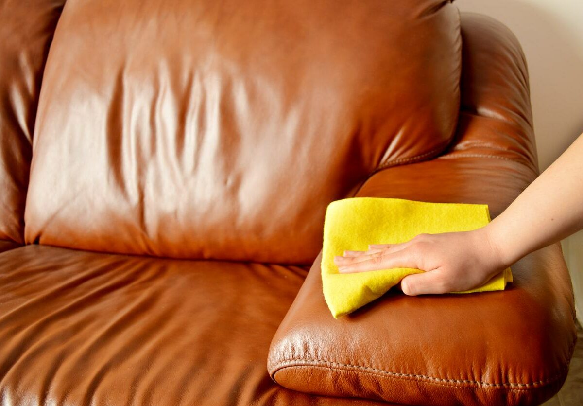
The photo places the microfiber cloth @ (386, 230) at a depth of 86.5 cm.
